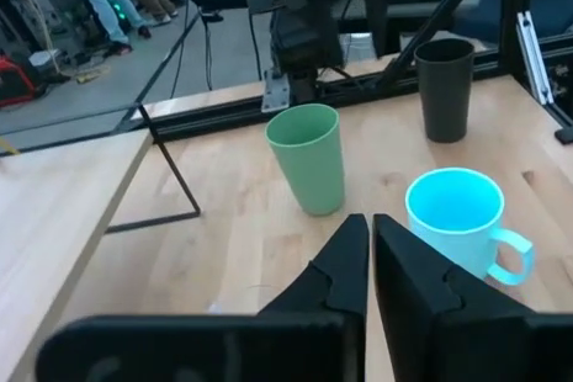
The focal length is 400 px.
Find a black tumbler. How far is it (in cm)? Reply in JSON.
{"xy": [455, 62], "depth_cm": 49.1}
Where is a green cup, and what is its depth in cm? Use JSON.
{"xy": [307, 163], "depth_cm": 44.1}
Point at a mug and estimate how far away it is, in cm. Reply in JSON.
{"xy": [455, 202], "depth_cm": 40.3}
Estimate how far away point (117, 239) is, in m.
0.546
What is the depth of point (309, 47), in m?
0.644
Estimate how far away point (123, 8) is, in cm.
400.4
